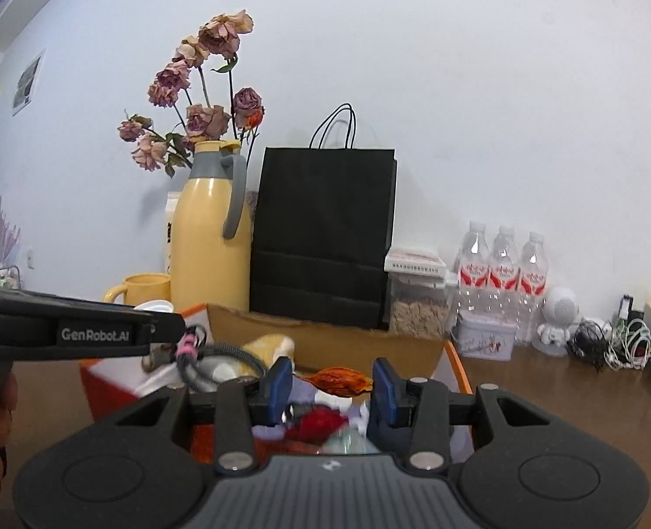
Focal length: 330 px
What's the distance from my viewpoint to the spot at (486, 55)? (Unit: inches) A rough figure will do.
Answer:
21 in
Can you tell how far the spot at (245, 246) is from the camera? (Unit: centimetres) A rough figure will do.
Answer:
52 cm
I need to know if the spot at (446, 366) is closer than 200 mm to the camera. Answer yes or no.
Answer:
No
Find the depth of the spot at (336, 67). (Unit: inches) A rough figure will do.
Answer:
25 in
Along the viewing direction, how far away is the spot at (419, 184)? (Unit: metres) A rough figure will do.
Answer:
0.62 m
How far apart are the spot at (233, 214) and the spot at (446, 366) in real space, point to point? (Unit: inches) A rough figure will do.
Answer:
14 in
